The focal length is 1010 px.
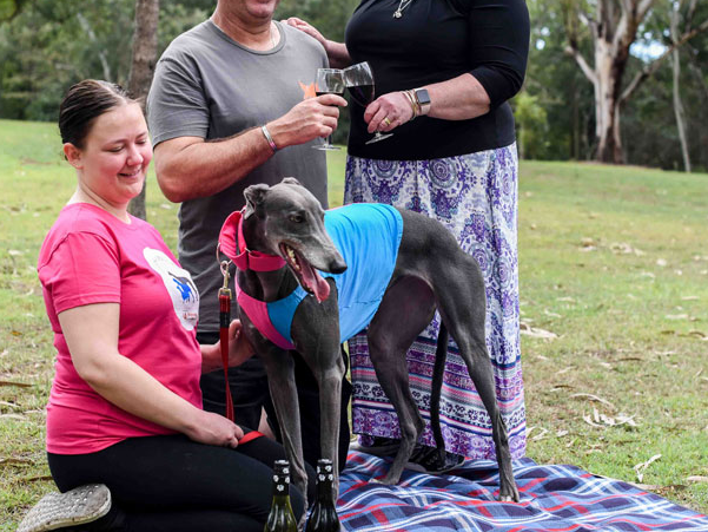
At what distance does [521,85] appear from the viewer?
4252mm

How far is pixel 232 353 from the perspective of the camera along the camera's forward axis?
4054mm

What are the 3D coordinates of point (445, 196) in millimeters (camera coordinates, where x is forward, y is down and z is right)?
(4415, -305, 402)

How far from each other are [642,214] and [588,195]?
2743 mm

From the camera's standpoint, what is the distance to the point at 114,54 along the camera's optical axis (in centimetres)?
4622

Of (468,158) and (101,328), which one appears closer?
(101,328)

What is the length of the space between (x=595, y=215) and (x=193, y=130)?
1188cm

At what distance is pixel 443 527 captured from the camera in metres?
3.94

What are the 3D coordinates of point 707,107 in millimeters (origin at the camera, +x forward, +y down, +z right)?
(45137, -7097, 15893)

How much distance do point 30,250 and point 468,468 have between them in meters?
6.83

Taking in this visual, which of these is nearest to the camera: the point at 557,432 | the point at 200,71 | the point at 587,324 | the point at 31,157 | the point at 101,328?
the point at 101,328

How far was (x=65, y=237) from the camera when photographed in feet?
11.3

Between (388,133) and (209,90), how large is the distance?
0.75m

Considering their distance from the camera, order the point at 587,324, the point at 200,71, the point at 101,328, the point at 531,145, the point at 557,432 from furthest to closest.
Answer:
the point at 531,145
the point at 587,324
the point at 557,432
the point at 200,71
the point at 101,328

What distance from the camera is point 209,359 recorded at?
405 centimetres

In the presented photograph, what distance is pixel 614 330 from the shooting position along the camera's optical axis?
7.90 meters

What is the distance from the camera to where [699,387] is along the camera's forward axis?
250 inches

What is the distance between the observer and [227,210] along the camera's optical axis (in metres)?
4.28

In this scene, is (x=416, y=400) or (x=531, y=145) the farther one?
(x=531, y=145)

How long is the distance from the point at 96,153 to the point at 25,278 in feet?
19.2

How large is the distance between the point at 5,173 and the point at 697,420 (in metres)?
13.9

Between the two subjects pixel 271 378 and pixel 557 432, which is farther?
pixel 557 432

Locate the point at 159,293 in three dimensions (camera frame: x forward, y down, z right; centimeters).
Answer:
(360, 10, -69)
